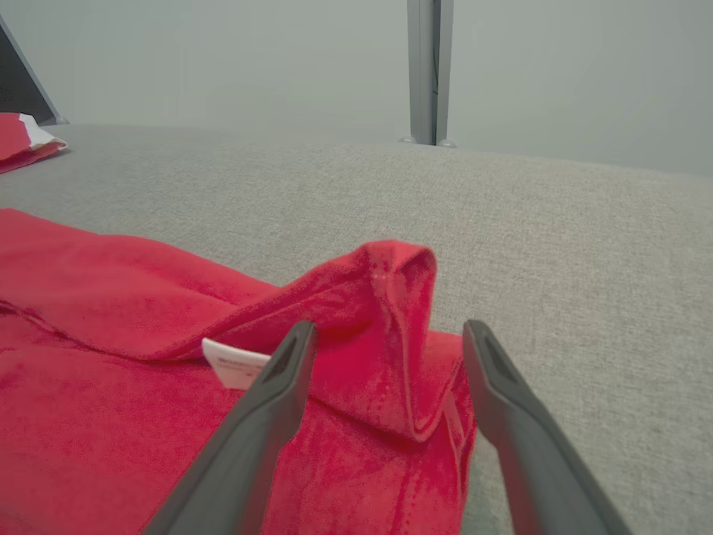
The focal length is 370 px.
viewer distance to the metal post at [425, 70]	603 millimetres
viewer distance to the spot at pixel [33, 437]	133 millimetres
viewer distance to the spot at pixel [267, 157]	329 millimetres
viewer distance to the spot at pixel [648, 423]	118 millimetres
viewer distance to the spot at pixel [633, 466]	108 millimetres
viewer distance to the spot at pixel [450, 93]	601 millimetres
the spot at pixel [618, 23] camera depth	455 millimetres
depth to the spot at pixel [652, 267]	178 millimetres
